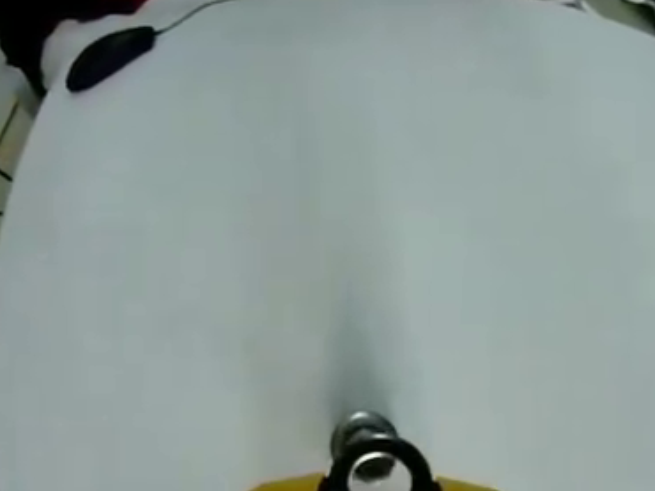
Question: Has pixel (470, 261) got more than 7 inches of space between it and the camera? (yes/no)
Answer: yes

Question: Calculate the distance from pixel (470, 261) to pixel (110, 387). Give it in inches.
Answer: 9.3

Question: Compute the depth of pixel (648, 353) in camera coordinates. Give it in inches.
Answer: 7.2

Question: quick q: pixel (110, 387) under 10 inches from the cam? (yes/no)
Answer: yes

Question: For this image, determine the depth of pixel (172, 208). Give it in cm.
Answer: 24.4

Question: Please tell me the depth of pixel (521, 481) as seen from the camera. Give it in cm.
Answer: 16.0

